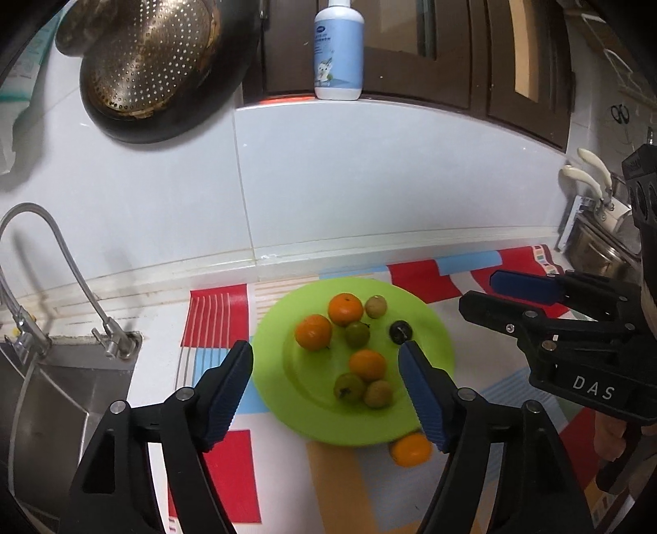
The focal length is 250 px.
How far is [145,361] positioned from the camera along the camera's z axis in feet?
0.82

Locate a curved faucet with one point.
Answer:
[69,263]

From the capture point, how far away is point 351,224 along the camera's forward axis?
0.34 metres

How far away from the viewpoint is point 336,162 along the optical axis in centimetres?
27.7

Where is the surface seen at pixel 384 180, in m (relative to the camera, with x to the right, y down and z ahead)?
(0.077, -0.126, 0.303)

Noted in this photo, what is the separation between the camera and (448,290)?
0.34m

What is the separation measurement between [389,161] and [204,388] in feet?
1.01

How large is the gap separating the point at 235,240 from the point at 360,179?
17.9 centimetres

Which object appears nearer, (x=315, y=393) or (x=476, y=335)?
(x=315, y=393)

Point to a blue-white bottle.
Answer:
(339, 49)

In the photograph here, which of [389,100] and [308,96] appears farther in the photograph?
[389,100]

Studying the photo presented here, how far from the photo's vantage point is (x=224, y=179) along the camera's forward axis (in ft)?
0.86

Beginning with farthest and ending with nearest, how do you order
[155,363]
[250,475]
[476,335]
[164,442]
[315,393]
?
[476,335] → [155,363] → [315,393] → [250,475] → [164,442]

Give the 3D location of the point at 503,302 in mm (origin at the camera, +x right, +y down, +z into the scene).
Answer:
(92, 13, 107)

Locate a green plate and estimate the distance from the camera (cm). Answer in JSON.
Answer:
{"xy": [431, 329], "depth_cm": 27.0}

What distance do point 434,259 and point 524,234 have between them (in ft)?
0.83

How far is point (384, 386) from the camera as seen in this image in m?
0.21

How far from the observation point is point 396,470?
165mm

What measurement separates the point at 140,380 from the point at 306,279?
25.9 centimetres

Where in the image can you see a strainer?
(156, 70)

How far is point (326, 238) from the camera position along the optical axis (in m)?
0.34
